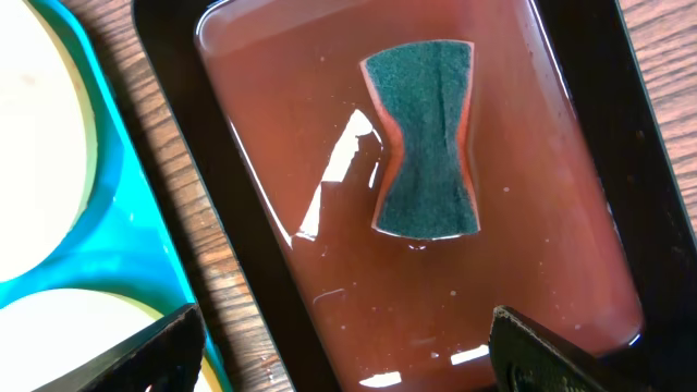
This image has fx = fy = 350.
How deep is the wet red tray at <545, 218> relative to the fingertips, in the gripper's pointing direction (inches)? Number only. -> 3.7
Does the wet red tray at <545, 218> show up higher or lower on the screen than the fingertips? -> higher
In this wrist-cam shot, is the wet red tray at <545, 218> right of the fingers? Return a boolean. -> true
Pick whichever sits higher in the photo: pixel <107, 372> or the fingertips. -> the fingertips
